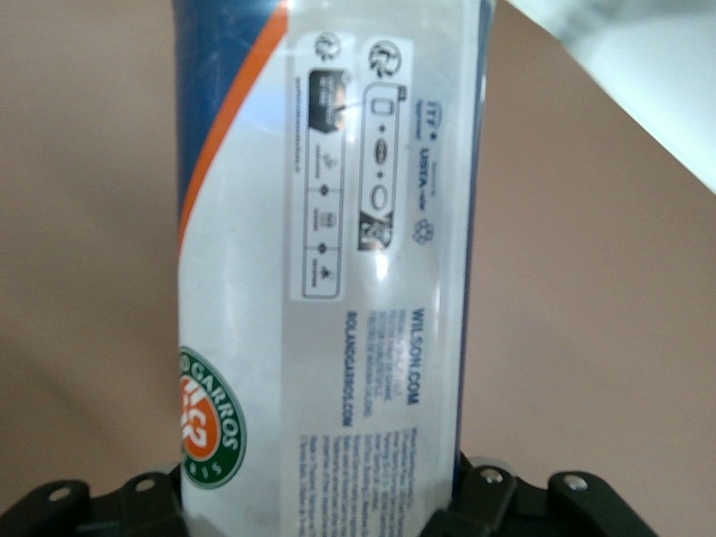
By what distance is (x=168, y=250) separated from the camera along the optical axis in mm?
297

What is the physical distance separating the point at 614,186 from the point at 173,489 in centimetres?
34.3

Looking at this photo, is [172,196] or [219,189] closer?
[219,189]

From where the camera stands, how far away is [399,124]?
80mm

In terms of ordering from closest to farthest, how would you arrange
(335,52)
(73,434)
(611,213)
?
(335,52) < (73,434) < (611,213)

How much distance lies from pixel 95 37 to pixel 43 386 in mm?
241

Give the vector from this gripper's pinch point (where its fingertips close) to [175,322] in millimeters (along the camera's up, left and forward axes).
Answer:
(24, 117, 133)

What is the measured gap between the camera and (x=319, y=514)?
8.8 centimetres

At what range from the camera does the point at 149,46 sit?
0.30 m

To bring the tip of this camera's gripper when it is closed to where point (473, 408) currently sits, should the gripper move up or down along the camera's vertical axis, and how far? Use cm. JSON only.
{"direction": "down", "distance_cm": 4.0}

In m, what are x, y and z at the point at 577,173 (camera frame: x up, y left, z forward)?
(0.072, -0.162, 0.321)

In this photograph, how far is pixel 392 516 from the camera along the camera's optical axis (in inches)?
3.60

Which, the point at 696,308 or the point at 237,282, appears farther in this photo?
the point at 696,308

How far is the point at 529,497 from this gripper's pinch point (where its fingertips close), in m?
0.08

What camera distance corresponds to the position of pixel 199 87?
7.9 cm

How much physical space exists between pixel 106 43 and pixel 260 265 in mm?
309

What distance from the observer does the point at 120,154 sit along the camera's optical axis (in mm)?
296

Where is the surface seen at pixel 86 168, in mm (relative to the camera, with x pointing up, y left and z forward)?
(70, 188, 294)

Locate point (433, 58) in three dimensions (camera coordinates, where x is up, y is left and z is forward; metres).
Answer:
(0.040, -0.014, 0.081)

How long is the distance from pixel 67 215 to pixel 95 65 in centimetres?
10.5

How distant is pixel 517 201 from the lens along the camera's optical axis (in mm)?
317

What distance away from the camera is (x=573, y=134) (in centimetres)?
32.2

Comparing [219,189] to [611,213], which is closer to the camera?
[219,189]

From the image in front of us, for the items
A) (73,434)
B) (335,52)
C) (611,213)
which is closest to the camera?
(335,52)

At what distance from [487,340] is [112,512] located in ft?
0.85

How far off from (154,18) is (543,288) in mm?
336

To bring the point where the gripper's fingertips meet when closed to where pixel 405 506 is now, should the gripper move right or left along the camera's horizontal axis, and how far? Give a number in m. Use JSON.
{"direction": "right", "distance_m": 0.020}
